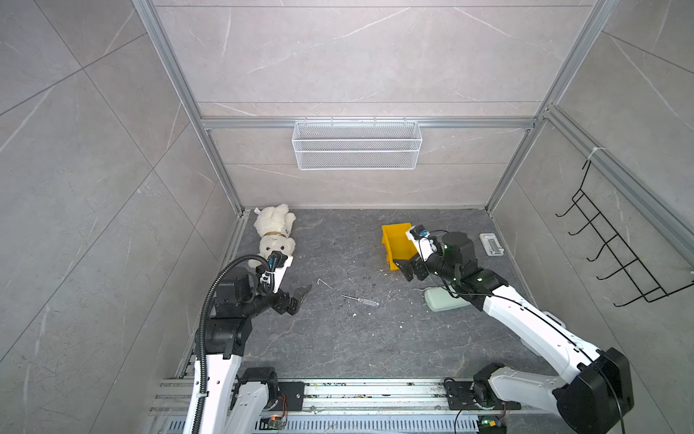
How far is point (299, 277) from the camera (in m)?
1.006
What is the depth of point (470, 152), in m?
1.056
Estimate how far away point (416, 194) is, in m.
1.211
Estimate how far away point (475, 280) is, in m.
0.573
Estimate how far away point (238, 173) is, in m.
1.123
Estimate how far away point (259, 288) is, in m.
0.601
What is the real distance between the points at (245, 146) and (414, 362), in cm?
97.4
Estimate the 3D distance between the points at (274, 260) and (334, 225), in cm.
61.5
